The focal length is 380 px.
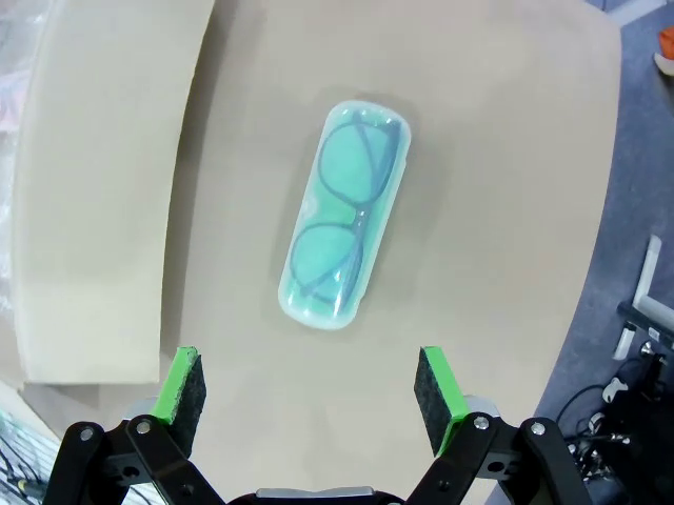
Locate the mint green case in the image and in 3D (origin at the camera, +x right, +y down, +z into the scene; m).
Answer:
(343, 216), at (0.004, -0.030, 0.259)

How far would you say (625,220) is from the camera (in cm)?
107.4

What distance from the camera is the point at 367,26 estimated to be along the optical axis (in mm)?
256

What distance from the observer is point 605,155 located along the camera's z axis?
0.856 feet

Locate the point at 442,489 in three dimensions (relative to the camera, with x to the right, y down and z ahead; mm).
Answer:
(24, 52, 73)

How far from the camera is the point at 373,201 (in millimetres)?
255

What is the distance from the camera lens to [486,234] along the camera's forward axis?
283 millimetres

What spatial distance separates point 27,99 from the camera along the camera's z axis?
0.187 metres

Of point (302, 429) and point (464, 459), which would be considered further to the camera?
point (302, 429)

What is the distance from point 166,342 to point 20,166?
0.663 ft

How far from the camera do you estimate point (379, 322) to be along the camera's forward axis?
0.304 m

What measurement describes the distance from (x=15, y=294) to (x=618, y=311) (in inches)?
62.95

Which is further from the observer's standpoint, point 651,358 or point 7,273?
point 651,358

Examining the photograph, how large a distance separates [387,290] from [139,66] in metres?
0.255

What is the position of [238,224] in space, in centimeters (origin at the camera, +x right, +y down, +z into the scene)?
(-7.9, -2.8, 29.5)

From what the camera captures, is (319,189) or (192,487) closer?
(192,487)

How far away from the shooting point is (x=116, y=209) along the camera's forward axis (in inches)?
9.72

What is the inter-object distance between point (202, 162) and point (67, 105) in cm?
12.0
